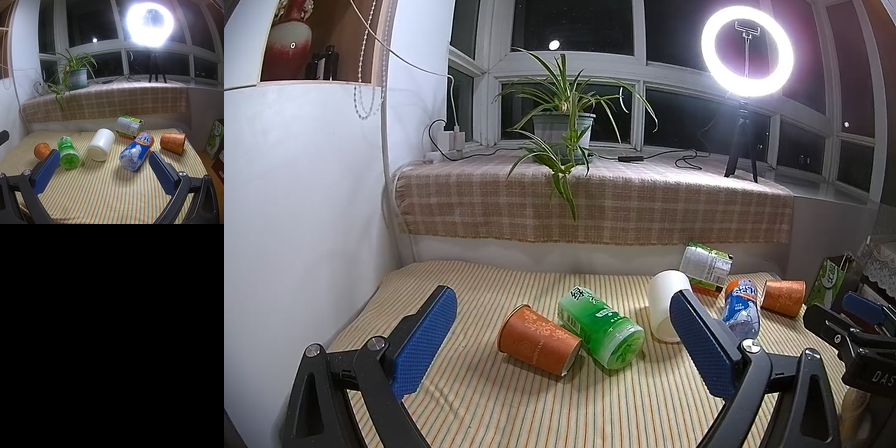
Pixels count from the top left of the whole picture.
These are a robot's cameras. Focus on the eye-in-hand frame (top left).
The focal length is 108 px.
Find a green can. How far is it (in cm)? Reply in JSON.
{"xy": [128, 126], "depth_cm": 39.0}
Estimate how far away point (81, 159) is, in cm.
35.0
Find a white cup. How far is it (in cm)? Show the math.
Pixel: (101, 144)
Endpoints: (90, 140), (111, 149)
Size in the image = sqrt((111 - 90)**2 + (149 - 140)**2) = 23 px
Actual size ~ 7.1 cm
Distance = focal length * actual size / size in the image = 108 * 7.1 / 23 = 33.3 cm
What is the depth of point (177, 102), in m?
0.410
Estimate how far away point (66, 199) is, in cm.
20.5
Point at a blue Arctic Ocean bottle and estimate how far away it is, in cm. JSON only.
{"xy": [135, 152], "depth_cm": 26.1}
